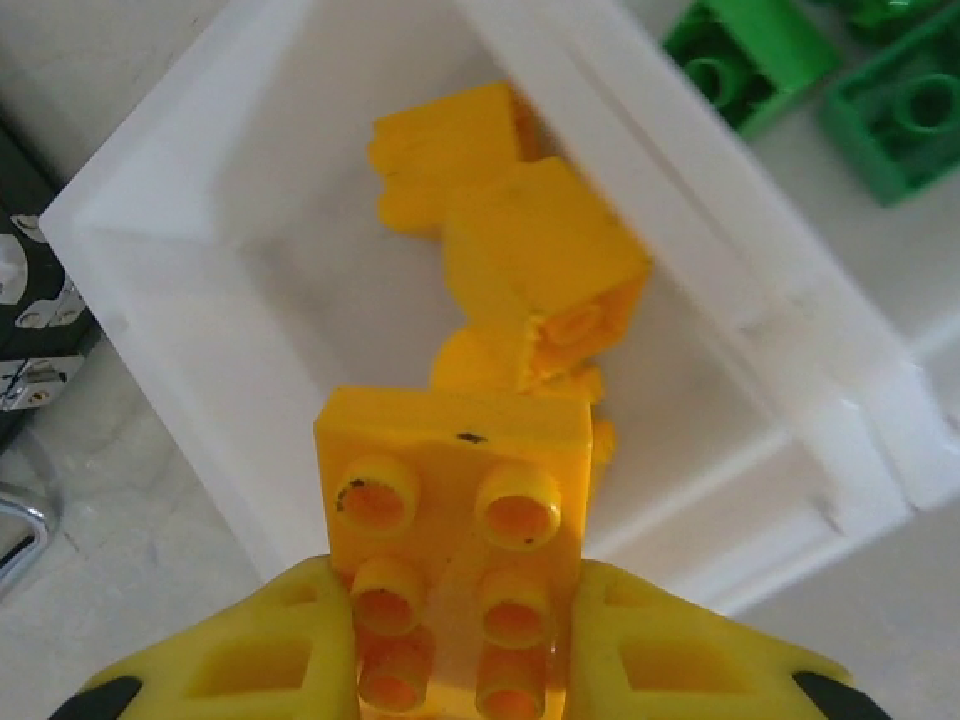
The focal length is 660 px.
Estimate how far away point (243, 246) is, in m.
0.202
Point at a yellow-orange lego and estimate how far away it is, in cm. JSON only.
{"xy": [454, 493], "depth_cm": 7.3}
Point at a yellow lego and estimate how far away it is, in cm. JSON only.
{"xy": [431, 149], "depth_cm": 17.6}
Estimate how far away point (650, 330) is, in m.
0.193
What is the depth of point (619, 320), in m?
0.159
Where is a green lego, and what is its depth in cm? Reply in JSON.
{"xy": [744, 44], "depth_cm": 14.9}
